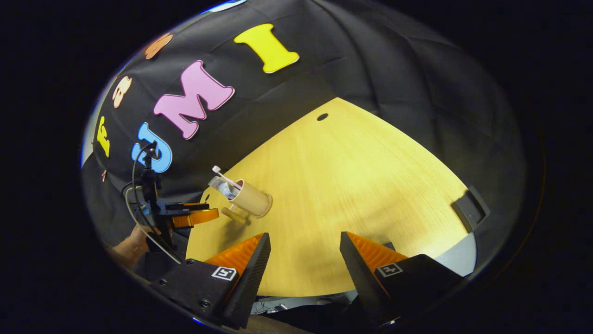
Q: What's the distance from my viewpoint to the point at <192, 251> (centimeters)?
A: 55 cm
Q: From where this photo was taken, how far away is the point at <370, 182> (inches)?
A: 11 in
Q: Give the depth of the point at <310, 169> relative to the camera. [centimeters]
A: 42 cm
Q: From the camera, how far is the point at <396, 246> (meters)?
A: 0.16 m
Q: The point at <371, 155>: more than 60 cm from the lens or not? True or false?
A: False
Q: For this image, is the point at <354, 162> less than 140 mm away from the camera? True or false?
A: False
